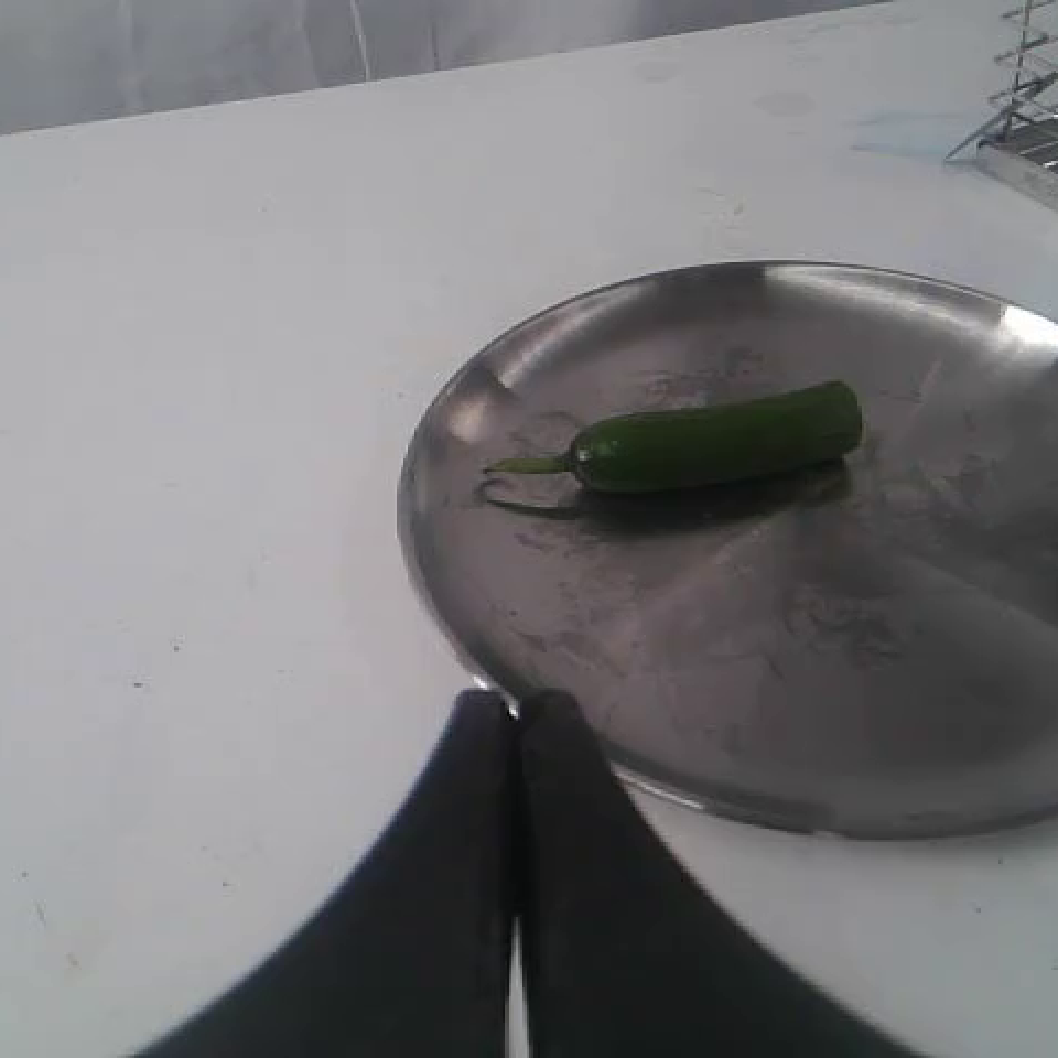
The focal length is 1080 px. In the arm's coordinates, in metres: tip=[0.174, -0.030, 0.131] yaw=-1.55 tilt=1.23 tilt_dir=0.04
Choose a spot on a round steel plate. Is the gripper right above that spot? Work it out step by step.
Round steel plate: at (946, 660)
Where the gripper would land: below the image
Gap right in the image ≈ 0.117 m
Gap up in the image ≈ 0.131 m
Image right, in the arm's axes = (cos(yaw), sin(yaw)) = (cos(-1.55), sin(-1.55)) = (0.021, -1.000)
Image up, in the arm's axes = (-sin(yaw), cos(yaw)) = (1.000, 0.021)
Move = gap right * image right + gap up * image up = 0.117 * (0.021, -1.000) + 0.131 * (1.000, 0.021) = (0.133, -0.114) m
Target = tip + move = (0.174, -0.030) + (0.133, -0.114) = (0.307, -0.144) m
Distance to move = sqrt(0.133^2 + (-0.114)^2) = 0.175 m
Lined up (within 0.02 m)? 0.175 >= 0.02, so no
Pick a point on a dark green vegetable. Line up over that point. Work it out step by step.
Dark green vegetable: at (717, 437)
Where the gripper would land: below the image
Gap right in the image ≈ 0.064 m
Gap up in the image ≈ 0.214 m
Image right, in the arm's axes = (cos(yaw), sin(yaw)) = (cos(-1.55), sin(-1.55)) = (0.021, -1.000)
Image up, in the arm's axes = (-sin(yaw), cos(yaw)) = (1.000, 0.021)
Move = gap right * image right + gap up * image up = 0.064 * (0.021, -1.000) + 0.214 * (1.000, 0.021) = (0.215, -0.060) m
Target = tip + move = (0.174, -0.030) + (0.215, -0.060) = (0.389, -0.090) m
Distance to move = sqrt(0.215^2 + (-0.060)^2) = 0.223 m
Lined up before moving (within 0.02 m)? 0.223 >= 0.02, so no
